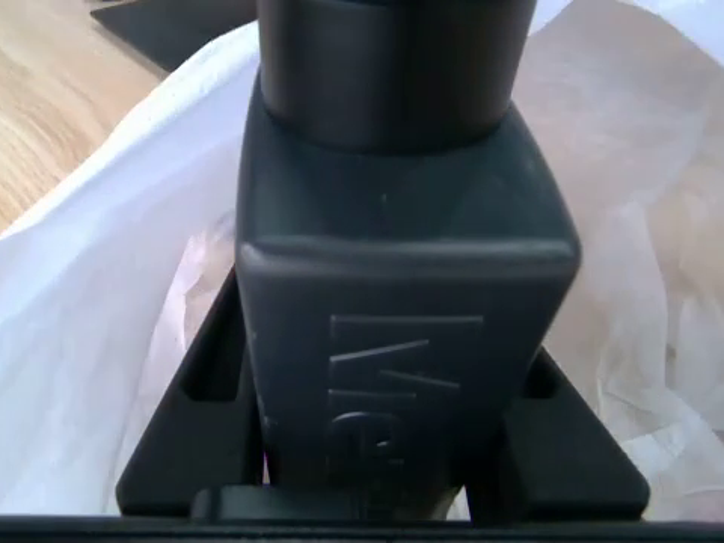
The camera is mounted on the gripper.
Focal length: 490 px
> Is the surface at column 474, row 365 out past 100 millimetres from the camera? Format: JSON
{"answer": false}
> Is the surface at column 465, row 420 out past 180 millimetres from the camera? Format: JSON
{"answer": false}
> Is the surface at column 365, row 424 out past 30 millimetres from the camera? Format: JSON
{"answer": true}
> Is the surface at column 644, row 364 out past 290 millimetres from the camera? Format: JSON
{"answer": false}
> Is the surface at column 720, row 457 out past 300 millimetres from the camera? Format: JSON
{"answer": false}
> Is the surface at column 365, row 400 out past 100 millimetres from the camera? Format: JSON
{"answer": false}
